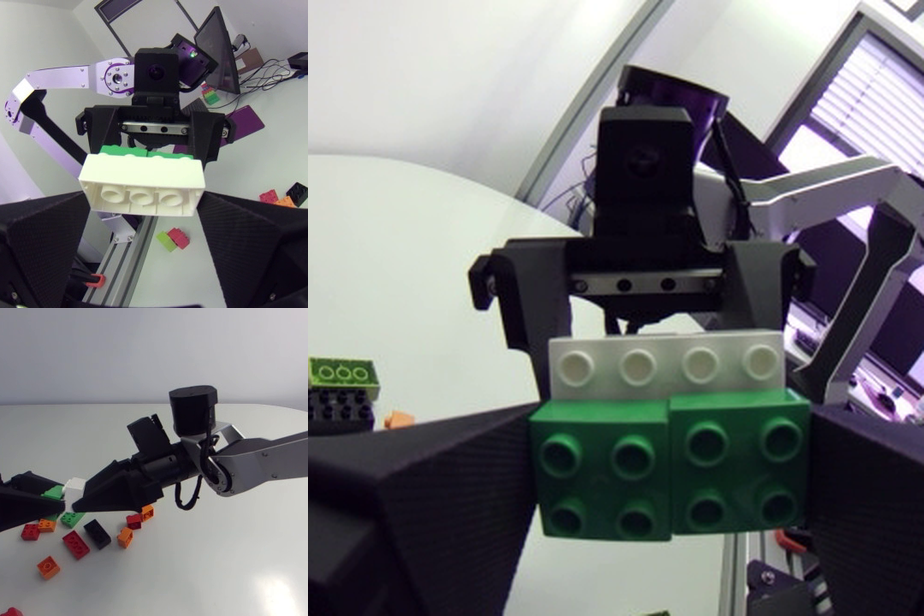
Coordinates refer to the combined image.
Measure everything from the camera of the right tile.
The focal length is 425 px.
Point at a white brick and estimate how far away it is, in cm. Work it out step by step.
Location: (672, 363)
Opposite edges: (549, 370), (782, 361)
Apparent size = sqrt((782 - 549)^2 + (370 - 361)^2) = 233 px
True size ≈ 6.4 cm
Depth = focal length * true size / apparent size = 425 * 6.4 / 233 = 11.7 cm
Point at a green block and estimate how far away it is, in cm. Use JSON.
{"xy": [682, 462], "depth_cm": 9.7}
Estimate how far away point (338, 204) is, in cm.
47.4
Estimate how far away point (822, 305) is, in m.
1.851
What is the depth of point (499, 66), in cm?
89.7
